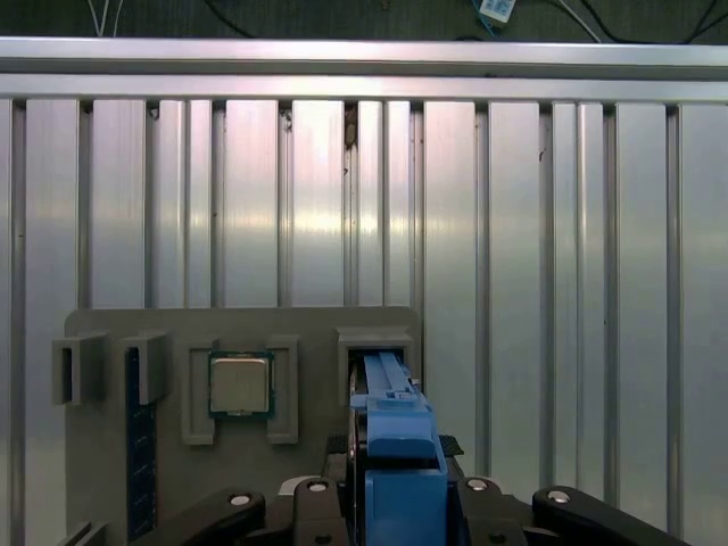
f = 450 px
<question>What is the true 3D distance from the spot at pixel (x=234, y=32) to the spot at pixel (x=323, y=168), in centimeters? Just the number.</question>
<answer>104.7</answer>
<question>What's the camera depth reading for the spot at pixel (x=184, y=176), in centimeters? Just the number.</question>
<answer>27.3</answer>
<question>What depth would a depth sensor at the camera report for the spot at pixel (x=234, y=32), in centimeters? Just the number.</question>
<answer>111.7</answer>
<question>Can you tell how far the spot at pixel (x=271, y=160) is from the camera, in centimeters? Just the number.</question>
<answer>27.3</answer>
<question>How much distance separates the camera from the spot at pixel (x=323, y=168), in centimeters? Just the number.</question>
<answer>27.3</answer>
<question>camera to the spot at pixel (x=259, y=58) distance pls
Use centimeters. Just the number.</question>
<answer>27.3</answer>
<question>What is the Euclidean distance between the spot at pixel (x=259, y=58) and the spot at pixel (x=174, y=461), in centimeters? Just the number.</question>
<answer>24.5</answer>
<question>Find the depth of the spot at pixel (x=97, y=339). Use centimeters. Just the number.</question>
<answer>25.4</answer>
